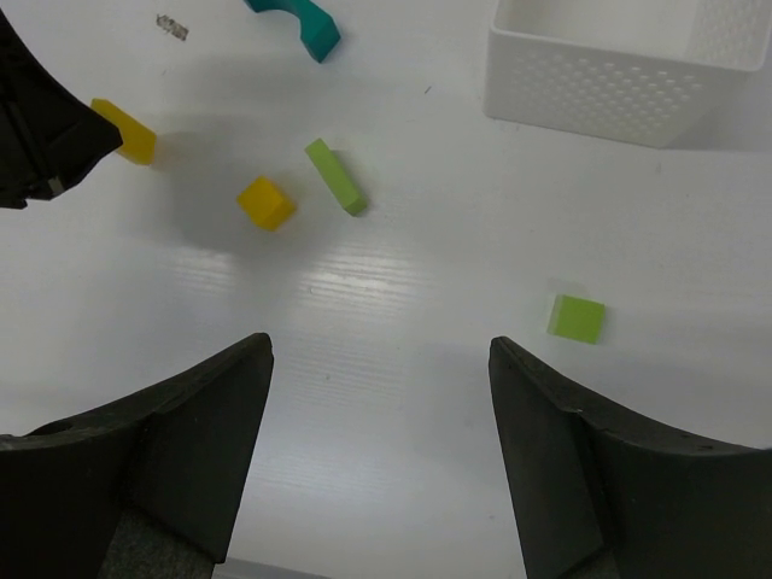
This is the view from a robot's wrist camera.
If this photo were flipped top to bottom, which half would the small yellow cube located at (269, 208) appear in, right or left? Answer: Left
Suppose a calibration error shifted a marker from the small lime-green square block located at (577, 319) to the small yellow cube located at (269, 208). In which direction is the shift, right or left? Answer: Left
